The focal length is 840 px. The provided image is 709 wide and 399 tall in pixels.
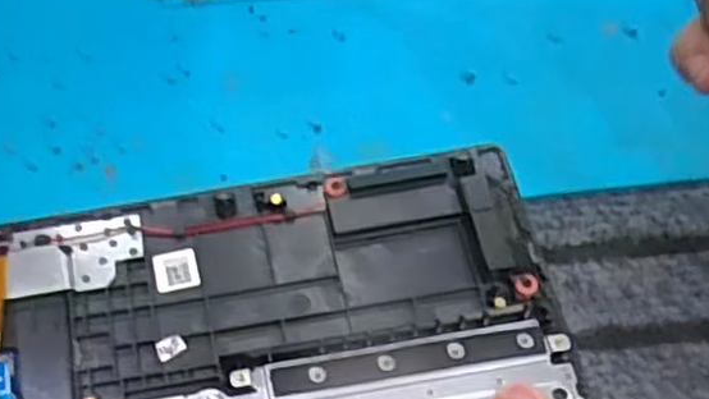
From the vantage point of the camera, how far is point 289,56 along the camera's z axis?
0.365 metres

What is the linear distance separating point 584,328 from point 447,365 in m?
0.051

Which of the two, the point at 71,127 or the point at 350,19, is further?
the point at 350,19

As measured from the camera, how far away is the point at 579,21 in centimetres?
38.3

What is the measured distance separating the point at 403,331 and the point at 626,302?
0.081m

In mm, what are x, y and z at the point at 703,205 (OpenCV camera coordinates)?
(129, 3, 334)

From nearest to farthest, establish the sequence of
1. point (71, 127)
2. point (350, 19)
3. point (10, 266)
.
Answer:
point (10, 266), point (71, 127), point (350, 19)

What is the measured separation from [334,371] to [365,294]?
3.3 centimetres

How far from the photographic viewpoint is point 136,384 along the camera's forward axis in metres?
0.278

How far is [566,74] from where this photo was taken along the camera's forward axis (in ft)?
1.195

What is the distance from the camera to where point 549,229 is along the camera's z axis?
0.325 meters

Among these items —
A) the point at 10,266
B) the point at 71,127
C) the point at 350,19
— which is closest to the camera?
the point at 10,266

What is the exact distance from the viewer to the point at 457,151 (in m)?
0.338

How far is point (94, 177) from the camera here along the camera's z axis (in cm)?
32.9

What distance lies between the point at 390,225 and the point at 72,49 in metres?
0.164

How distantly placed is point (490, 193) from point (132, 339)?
13.9cm

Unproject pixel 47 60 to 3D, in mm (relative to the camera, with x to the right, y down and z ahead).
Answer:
(-134, -60, 362)

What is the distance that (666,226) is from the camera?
327 millimetres

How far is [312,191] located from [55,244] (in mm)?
99

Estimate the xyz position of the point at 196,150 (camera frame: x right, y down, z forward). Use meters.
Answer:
(-0.064, -0.020, 0.338)

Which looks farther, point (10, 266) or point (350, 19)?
point (350, 19)

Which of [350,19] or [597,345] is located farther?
[350,19]

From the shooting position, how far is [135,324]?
0.952 feet
